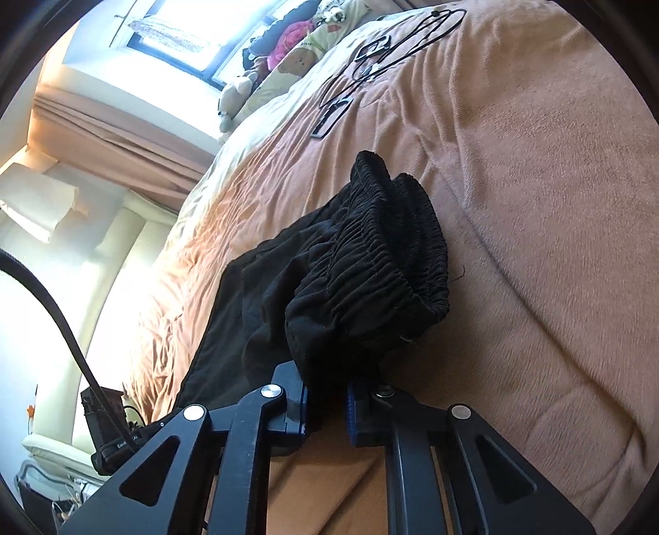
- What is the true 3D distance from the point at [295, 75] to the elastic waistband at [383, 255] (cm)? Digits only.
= 125.7
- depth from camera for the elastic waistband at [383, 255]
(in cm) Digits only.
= 8.4
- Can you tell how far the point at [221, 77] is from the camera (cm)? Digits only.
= 147.2
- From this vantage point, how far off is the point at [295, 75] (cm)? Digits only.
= 90.8
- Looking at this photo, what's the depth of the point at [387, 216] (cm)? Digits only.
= 9.8
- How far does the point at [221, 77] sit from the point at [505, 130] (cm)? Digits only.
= 225.4
